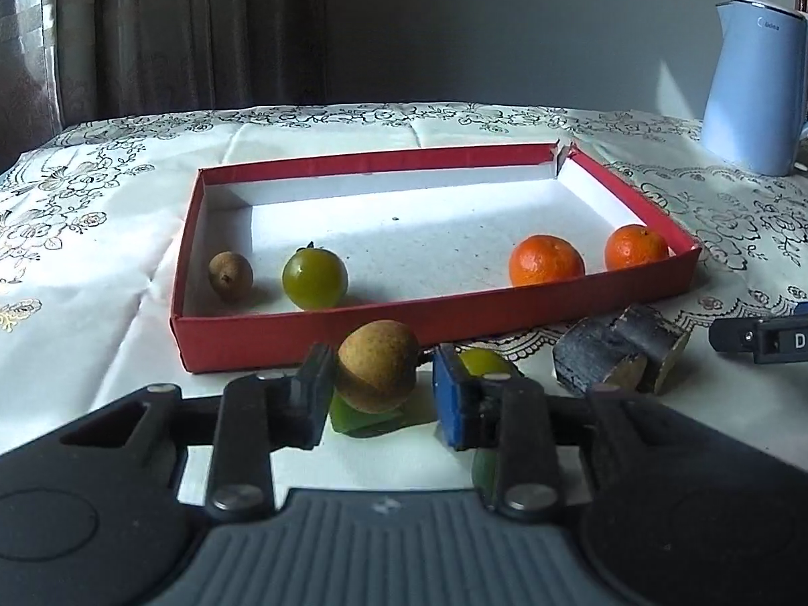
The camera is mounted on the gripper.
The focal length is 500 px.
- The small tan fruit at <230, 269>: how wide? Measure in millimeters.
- 24 millimeters
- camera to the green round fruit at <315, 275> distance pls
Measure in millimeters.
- 252 millimeters
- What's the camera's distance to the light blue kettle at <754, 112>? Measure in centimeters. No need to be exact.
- 51 centimeters
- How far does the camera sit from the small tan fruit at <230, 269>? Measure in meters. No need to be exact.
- 0.26 meters
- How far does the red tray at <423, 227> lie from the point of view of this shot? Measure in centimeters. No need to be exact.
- 36 centimeters
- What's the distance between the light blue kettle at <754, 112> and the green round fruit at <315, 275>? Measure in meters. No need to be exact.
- 0.60 meters
